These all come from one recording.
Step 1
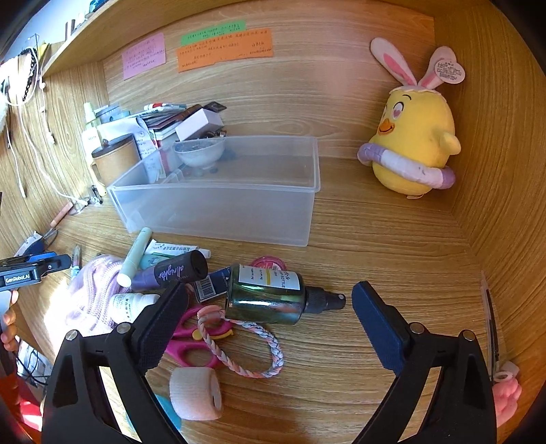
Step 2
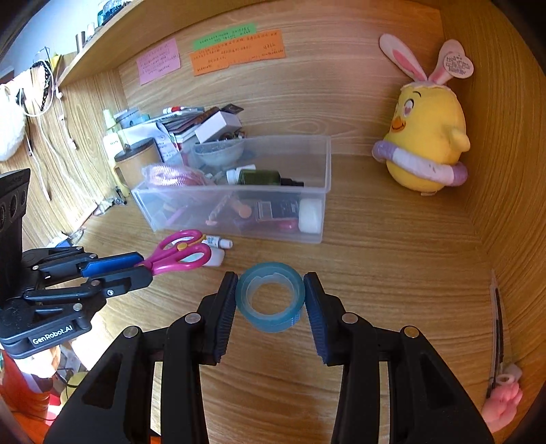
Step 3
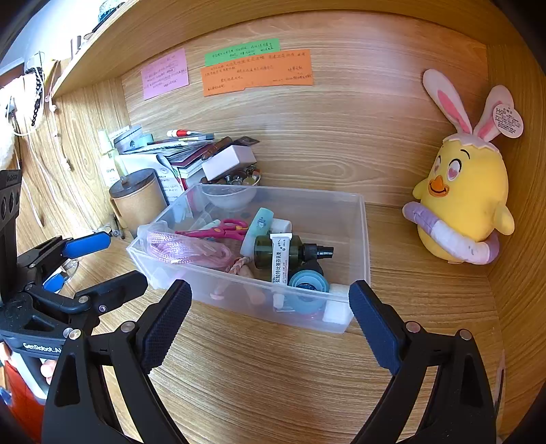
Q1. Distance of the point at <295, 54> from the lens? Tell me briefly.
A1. 0.248 meters, roughly.

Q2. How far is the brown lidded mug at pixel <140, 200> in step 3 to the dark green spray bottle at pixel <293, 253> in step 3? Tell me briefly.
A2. Looks like 0.247 meters.

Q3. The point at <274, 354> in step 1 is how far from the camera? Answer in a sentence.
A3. It's about 0.133 meters away.

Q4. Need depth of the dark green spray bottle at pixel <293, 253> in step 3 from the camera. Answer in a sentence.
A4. That's 0.233 meters.

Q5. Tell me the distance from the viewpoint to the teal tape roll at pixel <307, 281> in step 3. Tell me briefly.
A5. Around 0.196 meters.

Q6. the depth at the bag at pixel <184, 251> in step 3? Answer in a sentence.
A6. That's 0.176 meters.

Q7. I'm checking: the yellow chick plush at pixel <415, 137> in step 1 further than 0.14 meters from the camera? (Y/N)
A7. Y

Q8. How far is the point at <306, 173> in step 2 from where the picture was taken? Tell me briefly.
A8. Somewhere near 0.341 meters.

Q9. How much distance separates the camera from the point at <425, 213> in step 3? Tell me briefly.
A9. Roughly 0.204 meters.

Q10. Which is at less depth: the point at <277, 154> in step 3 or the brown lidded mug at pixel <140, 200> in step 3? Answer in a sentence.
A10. The brown lidded mug at pixel <140, 200> in step 3 sits closer.

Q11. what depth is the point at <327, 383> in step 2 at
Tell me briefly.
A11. 0.122 meters.

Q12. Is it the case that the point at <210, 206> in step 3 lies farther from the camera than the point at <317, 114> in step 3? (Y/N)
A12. Y

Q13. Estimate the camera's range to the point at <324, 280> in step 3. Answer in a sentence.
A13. It's roughly 0.194 meters from the lens.

